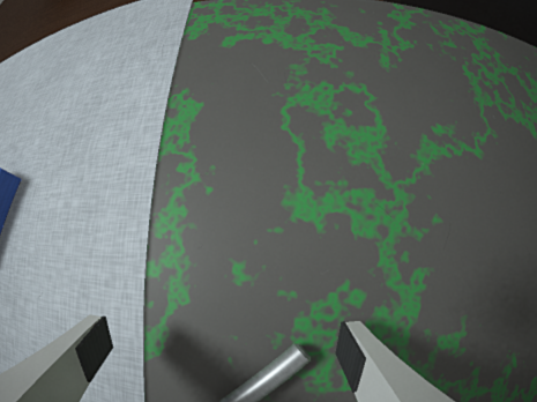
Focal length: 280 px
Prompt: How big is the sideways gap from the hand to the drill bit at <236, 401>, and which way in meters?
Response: 0.006 right

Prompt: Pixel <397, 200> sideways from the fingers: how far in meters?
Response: 0.085 right

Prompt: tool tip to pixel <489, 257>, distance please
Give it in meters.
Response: 0.142

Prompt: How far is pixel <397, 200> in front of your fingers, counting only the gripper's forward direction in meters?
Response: 0.033

